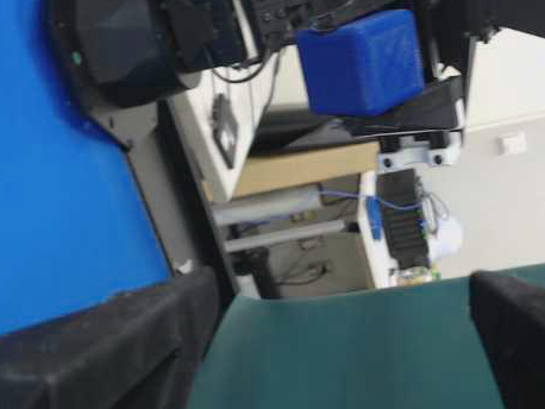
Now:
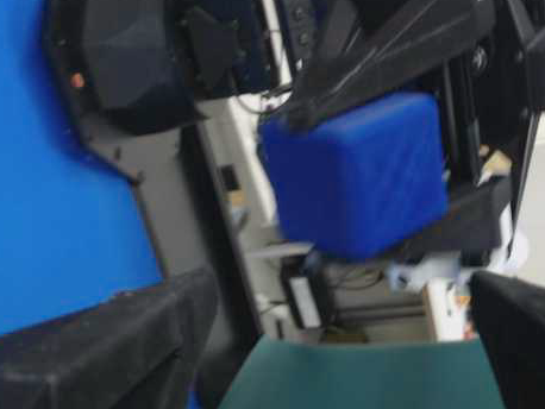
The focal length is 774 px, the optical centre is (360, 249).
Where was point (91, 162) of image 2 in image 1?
[89, 130]
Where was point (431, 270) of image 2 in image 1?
[407, 155]
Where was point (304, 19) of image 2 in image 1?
[266, 0]
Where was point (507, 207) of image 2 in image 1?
[460, 100]
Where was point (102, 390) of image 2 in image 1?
on the gripper
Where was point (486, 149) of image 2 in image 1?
[441, 65]
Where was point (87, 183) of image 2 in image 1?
[87, 149]
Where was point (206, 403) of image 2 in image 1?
hidden
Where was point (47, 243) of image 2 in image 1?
[61, 197]
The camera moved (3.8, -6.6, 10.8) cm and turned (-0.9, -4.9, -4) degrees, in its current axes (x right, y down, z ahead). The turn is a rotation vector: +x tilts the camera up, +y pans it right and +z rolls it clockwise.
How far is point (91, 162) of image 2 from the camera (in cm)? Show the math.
Match in image 1: (89, 130)
Lens distortion: small
Corrected for the turn = (89, 130) rotated by (0.9, 4.9, 4) degrees = (170, 105)
Shift in x = 170 - 91 = 79 px
Pixels from centre = 170 - 360 = -190 px
Depth = (focal length × move right - pixels from centre × move ahead) / shift = (774 × 3.8 - (-190) × 10.8) / 79 = (2941.2 - (-2052)) / 79 = 4993.2 / 79 = 63.2 cm
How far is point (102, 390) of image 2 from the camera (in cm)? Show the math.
Match in image 1: it moves with the camera, so can't triangulate
Depth ≈ 9.7 cm
